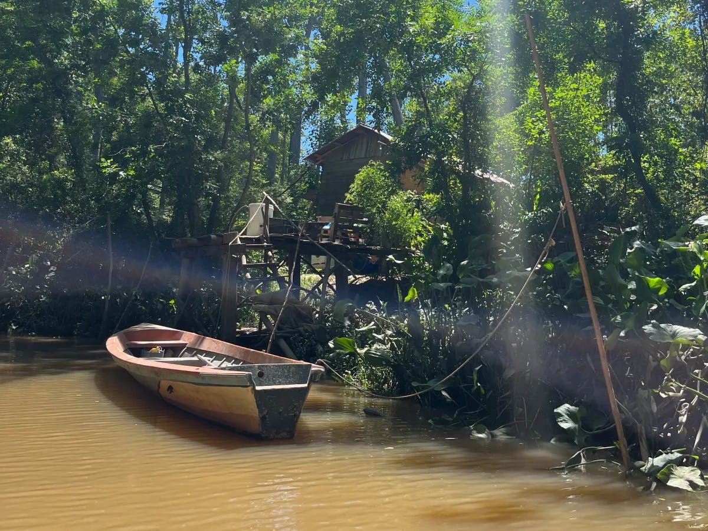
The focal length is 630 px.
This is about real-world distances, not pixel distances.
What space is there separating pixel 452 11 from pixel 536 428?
31.4 feet

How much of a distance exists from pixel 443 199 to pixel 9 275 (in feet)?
47.7

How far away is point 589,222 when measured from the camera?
1032cm

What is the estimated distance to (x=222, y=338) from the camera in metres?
13.9

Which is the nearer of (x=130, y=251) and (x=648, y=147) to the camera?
(x=648, y=147)

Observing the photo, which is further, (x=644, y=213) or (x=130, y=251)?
(x=130, y=251)

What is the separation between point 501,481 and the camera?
5695 millimetres

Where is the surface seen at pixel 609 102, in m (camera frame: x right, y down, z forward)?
(5.44, -3.47, 13.46)

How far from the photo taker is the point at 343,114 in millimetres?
26531

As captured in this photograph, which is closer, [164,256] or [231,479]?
[231,479]

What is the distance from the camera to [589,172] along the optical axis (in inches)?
442

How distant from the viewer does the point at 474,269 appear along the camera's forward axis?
8.88 m

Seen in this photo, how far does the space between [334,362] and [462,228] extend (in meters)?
3.78

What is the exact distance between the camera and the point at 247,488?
5.35 m

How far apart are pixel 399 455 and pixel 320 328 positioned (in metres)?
6.24

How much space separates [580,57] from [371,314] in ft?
21.4

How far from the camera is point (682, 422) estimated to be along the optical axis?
5871mm

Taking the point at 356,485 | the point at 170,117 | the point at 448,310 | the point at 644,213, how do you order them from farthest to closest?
the point at 170,117
the point at 644,213
the point at 448,310
the point at 356,485

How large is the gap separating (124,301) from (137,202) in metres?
3.05

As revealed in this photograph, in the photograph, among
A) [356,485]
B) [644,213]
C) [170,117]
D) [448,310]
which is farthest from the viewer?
[170,117]

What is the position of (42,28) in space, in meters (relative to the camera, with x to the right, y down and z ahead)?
(-9.59, -7.30, 19.47)

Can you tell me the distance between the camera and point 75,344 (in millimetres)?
17391

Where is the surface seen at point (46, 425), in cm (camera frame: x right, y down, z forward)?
(-367, 190, 755)
